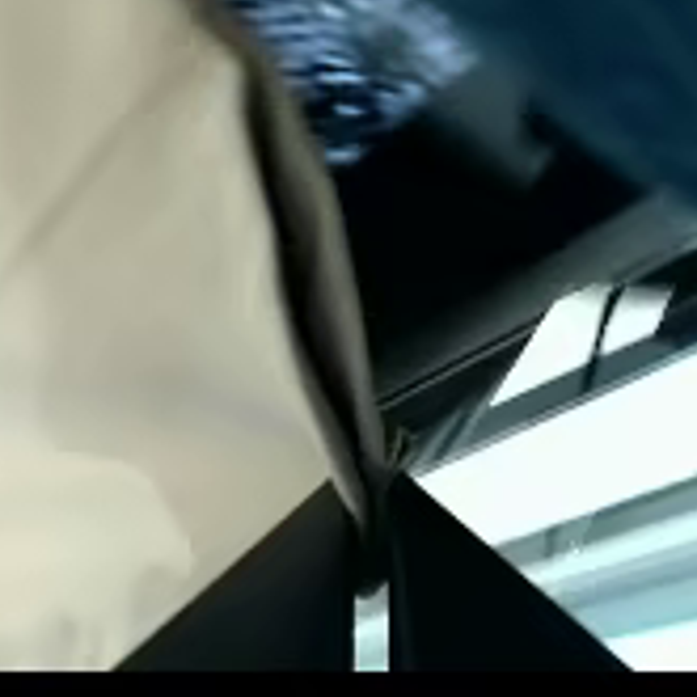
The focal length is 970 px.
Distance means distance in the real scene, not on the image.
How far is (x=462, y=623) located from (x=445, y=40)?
114 mm

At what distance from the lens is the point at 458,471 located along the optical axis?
237mm

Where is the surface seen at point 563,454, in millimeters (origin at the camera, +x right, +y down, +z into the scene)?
(49, 24, 219)

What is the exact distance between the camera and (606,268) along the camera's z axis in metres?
0.191

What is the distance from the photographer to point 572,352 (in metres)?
0.204

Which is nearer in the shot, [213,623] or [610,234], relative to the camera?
[213,623]

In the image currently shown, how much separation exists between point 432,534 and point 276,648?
0.129 ft

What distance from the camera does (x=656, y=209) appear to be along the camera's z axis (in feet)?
0.593

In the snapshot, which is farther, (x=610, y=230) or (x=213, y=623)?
(x=610, y=230)

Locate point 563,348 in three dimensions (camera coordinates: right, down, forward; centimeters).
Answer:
(4.5, 0.0, 20.5)

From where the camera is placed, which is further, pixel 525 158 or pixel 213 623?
pixel 525 158

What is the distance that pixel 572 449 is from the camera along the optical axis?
0.217 metres

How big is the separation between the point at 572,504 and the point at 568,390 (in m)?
0.032

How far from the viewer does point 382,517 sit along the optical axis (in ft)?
0.495

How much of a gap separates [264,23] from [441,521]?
0.353 ft

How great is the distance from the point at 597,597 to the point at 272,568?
0.141 m

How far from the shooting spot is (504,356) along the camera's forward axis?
0.213 m

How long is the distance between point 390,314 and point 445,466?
1.71 inches

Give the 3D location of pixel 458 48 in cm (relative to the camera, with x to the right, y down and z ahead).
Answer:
(2.0, -5.6, 18.1)

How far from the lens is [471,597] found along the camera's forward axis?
11.6 cm

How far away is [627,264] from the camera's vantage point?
0.189 metres
